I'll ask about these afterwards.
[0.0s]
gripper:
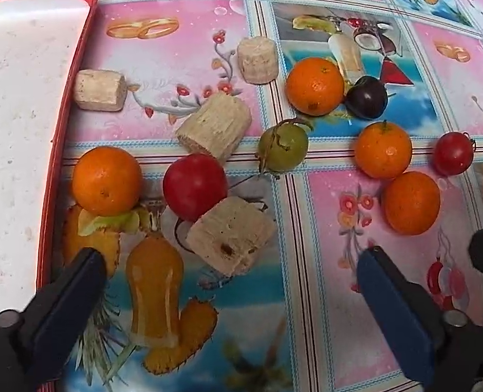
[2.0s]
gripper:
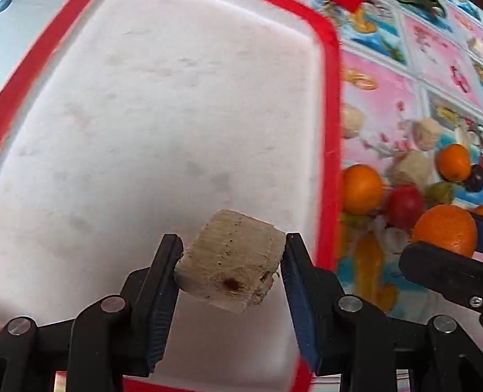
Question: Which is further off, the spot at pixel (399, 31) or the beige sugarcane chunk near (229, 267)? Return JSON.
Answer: {"answer": "spot at pixel (399, 31)"}

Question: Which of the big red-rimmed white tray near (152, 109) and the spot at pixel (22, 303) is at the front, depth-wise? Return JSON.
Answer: {"answer": "spot at pixel (22, 303)"}

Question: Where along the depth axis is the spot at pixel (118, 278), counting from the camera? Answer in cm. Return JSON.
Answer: {"answer_cm": 15.8}

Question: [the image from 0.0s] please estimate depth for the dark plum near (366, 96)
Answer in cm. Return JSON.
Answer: {"answer_cm": 18.5}

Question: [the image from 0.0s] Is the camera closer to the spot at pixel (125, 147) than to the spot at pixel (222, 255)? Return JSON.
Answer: {"answer": false}

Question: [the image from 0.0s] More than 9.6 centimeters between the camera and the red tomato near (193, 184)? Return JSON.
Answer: {"answer": true}

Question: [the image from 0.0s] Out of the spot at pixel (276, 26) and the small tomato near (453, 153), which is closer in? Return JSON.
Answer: {"answer": "small tomato near (453, 153)"}

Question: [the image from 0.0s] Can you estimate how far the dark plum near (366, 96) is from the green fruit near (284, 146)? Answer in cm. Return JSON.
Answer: {"answer_cm": 7.1}

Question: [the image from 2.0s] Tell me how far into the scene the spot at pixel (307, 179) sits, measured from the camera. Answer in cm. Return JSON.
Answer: {"answer_cm": 22.0}

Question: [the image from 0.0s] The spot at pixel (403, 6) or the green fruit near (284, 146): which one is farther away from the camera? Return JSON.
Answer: {"answer": "spot at pixel (403, 6)"}

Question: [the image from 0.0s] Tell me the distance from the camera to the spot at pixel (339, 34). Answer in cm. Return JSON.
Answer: {"answer_cm": 22.6}

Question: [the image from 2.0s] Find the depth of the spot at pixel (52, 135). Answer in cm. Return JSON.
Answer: {"answer_cm": 16.6}

